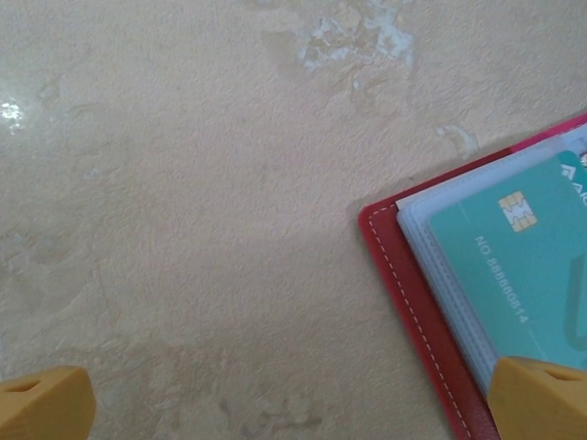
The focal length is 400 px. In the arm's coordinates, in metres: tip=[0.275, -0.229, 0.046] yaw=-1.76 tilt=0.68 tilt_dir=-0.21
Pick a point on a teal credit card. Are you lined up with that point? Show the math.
Teal credit card: pixel (527, 245)
Where the gripper would land if lowered straight down: (284, 365)
Error right in the picture: about 0.072 m
Error up in the picture: about 0.035 m
Picture right, in the arm's axes = (cos(yaw), sin(yaw)) = (cos(-1.76), sin(-1.76)) = (-0.188, -0.982)
Picture up, in the arm's axes = (-sin(yaw), cos(yaw)) = (0.982, -0.188)
Move = error right * picture right + error up * picture up = 0.072 * (-0.188, -0.982) + 0.035 * (0.982, -0.188) = (0.021, -0.077) m
New position = tip + move = (0.275, -0.229) + (0.021, -0.077) = (0.296, -0.306) m
Distance to move = sqrt(0.021^2 + (-0.077)^2) = 0.080 m
Lined up (within 0.02 m)? 0.080 >= 0.02, so no
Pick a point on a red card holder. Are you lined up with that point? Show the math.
Red card holder: pixel (464, 404)
Where the gripper would land if lowered straight down: (284, 365)
Error right in the picture: about 0.054 m
Error up in the picture: about -0.011 m
Picture right, in the arm's axes = (cos(yaw), sin(yaw)) = (cos(-1.76), sin(-1.76)) = (-0.188, -0.982)
Picture up, in the arm's axes = (-sin(yaw), cos(yaw)) = (0.982, -0.188)
Move = error right * picture right + error up * picture up = 0.054 * (-0.188, -0.982) + (-0.011) * (0.982, -0.188) = (-0.021, -0.051) m
New position = tip + move = (0.275, -0.229) + (-0.021, -0.051) = (0.254, -0.280) m
Distance to move = sqrt((-0.021)^2 + (-0.051)^2) = 0.055 m
Lined up (within 0.02 m)? 0.055 >= 0.02, so no
